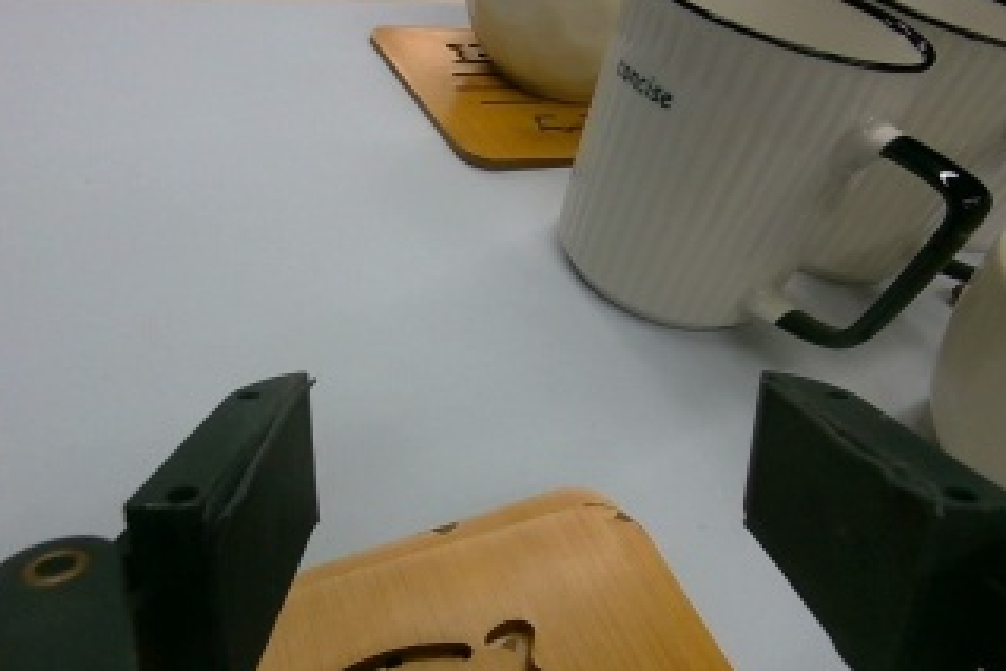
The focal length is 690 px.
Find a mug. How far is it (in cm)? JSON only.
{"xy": [760, 80], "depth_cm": 17.5}
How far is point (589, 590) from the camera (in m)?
0.151
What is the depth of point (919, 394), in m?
0.241
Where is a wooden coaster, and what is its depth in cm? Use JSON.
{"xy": [514, 131], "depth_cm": 31.1}
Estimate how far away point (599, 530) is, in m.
0.162
